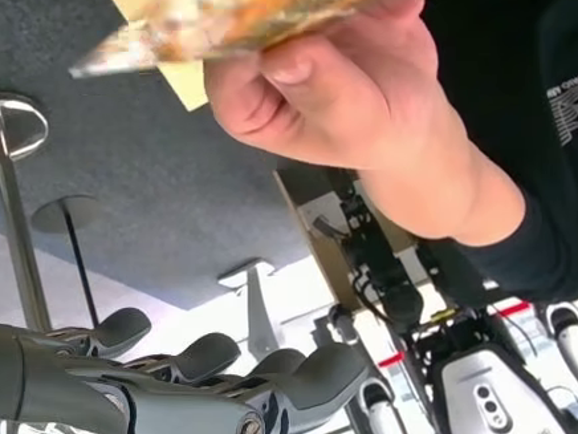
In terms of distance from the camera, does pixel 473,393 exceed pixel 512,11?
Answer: yes
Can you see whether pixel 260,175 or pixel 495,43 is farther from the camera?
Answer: pixel 260,175
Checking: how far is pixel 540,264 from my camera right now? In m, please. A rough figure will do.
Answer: 0.8
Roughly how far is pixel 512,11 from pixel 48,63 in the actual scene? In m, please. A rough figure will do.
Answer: 1.2
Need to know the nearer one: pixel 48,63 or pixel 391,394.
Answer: pixel 48,63
